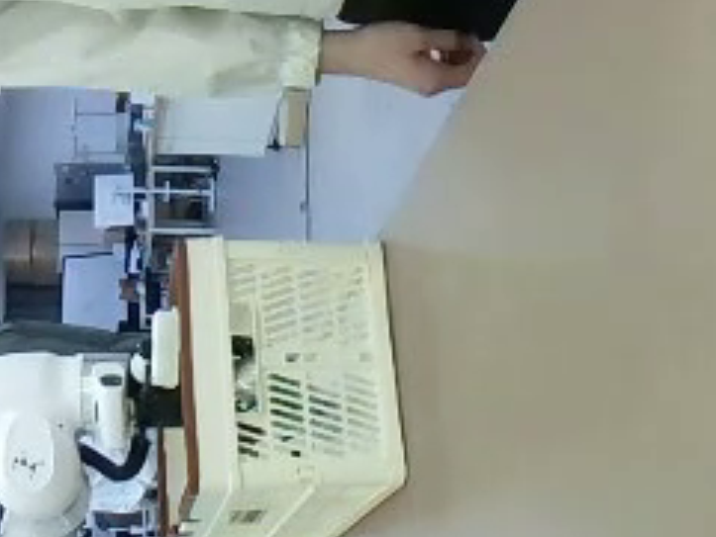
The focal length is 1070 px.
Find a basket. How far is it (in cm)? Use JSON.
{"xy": [295, 416], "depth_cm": 100.3}
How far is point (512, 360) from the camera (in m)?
0.770
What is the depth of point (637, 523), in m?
0.599
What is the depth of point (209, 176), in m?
5.256
